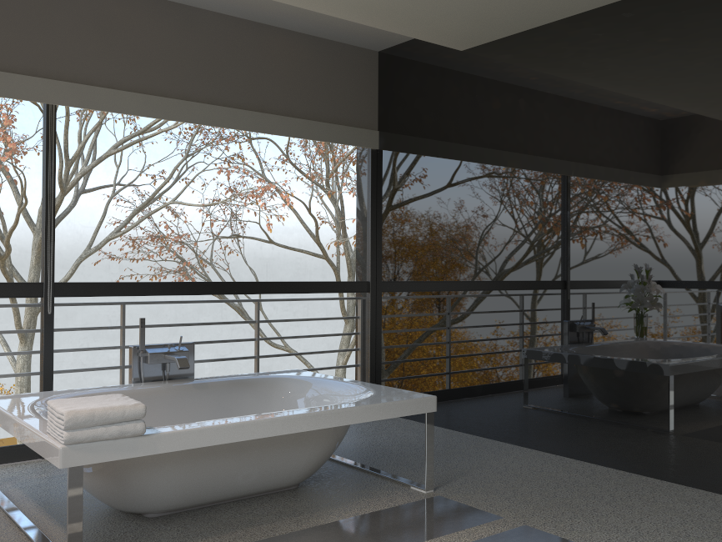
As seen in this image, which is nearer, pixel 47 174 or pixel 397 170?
pixel 47 174

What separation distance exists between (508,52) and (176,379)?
309 centimetres

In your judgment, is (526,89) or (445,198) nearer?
(526,89)

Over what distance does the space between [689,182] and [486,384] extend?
1938mm

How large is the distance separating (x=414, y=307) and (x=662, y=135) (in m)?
2.29

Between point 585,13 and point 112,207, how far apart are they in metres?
4.09

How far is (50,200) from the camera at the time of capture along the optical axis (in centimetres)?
450

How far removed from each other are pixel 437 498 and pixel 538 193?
2.13 meters

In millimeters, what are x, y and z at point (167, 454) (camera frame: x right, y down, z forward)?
(-850, 802, 3229)

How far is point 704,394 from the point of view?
13.2 ft

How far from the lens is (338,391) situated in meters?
4.34

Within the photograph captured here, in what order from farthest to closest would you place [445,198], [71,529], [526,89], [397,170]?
[397,170], [445,198], [526,89], [71,529]

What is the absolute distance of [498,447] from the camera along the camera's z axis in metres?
4.96

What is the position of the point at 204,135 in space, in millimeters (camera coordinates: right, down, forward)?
(-4142, -3590, 19430)

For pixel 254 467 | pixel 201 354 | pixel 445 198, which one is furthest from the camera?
pixel 201 354

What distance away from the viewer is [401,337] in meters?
5.91

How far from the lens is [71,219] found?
6106 mm

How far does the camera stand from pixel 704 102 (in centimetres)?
403

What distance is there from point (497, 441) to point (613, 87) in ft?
8.00

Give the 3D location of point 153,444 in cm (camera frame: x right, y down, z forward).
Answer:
(-83, 69, 295)

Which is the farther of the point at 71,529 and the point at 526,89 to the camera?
the point at 526,89

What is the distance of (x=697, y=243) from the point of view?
160 inches

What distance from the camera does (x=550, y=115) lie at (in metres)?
4.81
